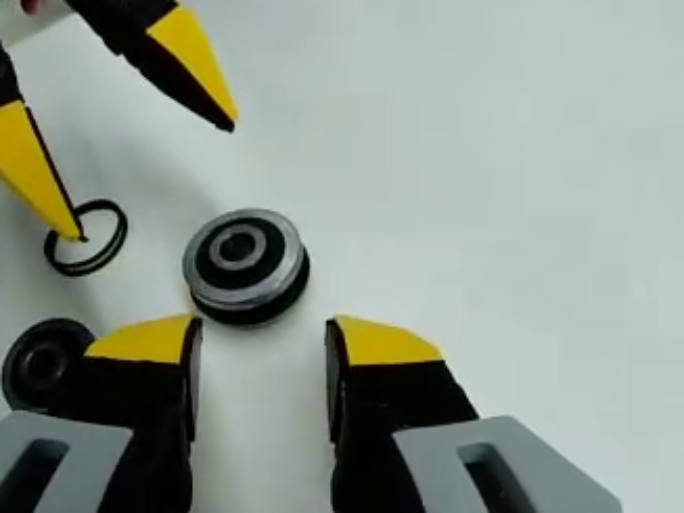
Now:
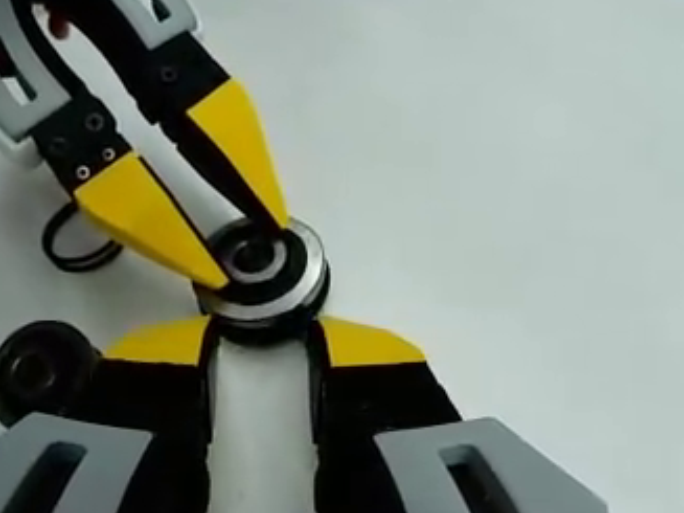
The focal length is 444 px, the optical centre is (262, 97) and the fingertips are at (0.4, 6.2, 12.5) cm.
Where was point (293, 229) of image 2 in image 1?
[272, 220]
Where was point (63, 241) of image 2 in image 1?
[64, 249]
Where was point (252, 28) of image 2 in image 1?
[230, 29]
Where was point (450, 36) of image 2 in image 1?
[422, 33]
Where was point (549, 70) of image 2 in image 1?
[518, 60]
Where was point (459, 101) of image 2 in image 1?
[430, 94]
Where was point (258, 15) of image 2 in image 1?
[236, 18]
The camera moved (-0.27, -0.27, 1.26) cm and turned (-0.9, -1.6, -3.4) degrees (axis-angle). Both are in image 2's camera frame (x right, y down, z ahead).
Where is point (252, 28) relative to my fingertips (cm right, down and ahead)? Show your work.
Same point in image 1: (230, 29)
Lens distortion: small
With the camera's turn undone = (230, 29) rotated by (0.9, 1.6, 3.4) degrees = (247, 21)
Shift in y = 21 - 28 = -7 px, too small to triangulate
Estimated depth ~ 32.2 cm
Right of the camera = (x - centre x) * depth / focal length = (252 - 262) * 32.2 / 444 = -0.7 cm
Down from the camera = (y - centre y) * depth / focal length = (28 - 97) * 32.2 / 444 = -5.0 cm
Offset = (right, down, depth) - fingertips = (-0.7, -5.0, 32.2) - (0.4, 6.2, 12.5) = (-1.1, -11.2, 19.7) cm
Between the fingers? no
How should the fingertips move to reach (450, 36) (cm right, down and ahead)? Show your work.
Same point in image 1: (422, 33)
Lens distortion: too large to triangulate
Estimated depth ~ 25.3 cm
Right of the camera ~ 11.5 cm
Down from the camera ~ -3.7 cm
Offset = (right, down, depth) - fingertips = (11.5, -3.7, 25.3) - (0.4, 6.2, 12.5) = (11.1, -9.9, 12.8) cm
Between the fingers? no
